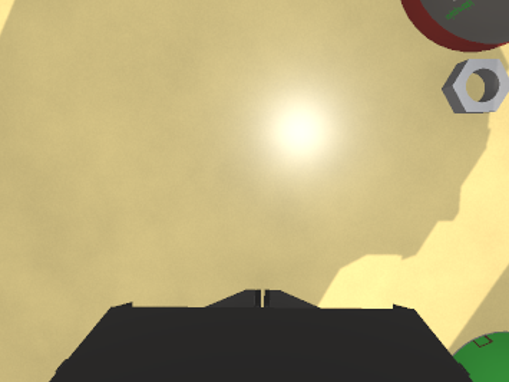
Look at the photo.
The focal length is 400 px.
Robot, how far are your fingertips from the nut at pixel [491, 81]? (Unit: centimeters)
12.5
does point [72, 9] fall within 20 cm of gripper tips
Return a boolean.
True
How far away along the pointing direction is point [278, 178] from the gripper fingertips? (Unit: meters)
0.007
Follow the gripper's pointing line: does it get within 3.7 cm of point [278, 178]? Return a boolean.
False
